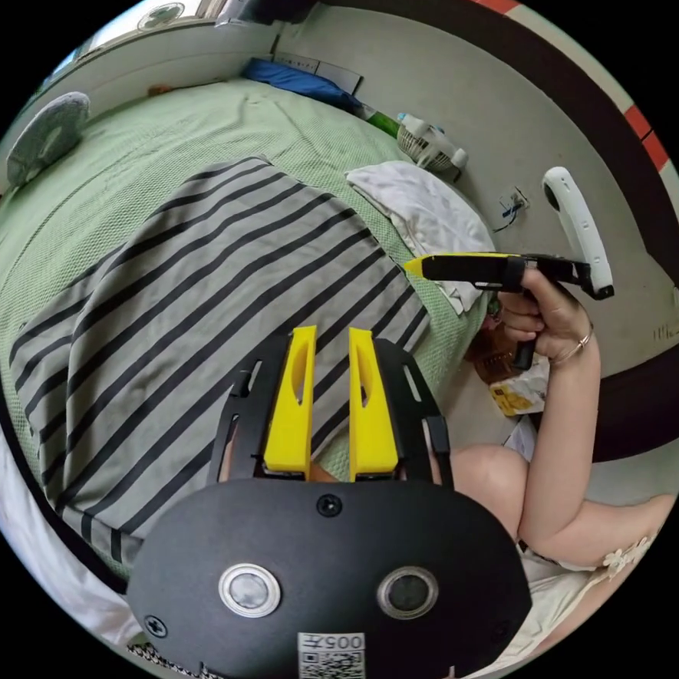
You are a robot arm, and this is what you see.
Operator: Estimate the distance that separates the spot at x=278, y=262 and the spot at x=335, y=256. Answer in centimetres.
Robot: 7.7 cm.
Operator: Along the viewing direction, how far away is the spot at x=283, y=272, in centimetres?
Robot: 23.9 cm.
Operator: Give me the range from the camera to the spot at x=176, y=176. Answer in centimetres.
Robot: 24.7 cm.
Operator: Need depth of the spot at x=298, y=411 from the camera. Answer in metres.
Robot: 0.077 m.
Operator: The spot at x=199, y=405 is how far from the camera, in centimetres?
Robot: 17.6 cm.
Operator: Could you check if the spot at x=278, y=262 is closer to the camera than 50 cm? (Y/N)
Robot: Y.
